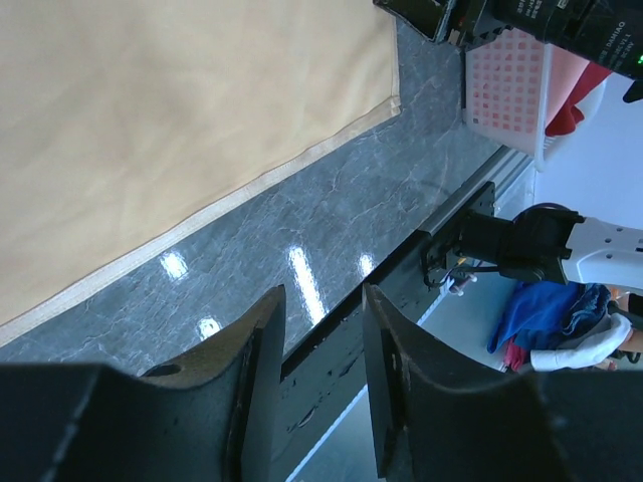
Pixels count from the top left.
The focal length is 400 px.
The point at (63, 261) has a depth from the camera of 21 cm.
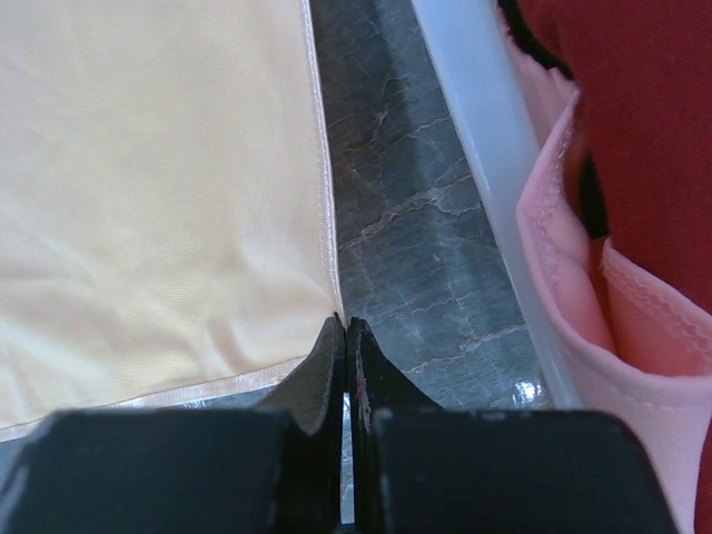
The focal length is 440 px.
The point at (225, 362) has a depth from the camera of 23 cm.
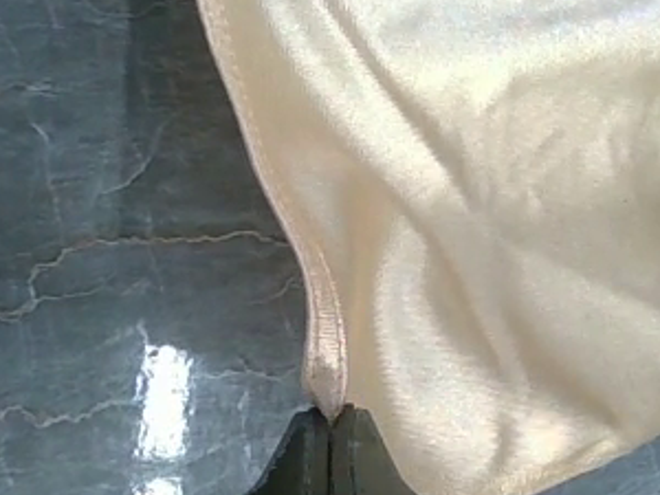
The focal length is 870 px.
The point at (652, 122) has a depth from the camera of 23 cm.
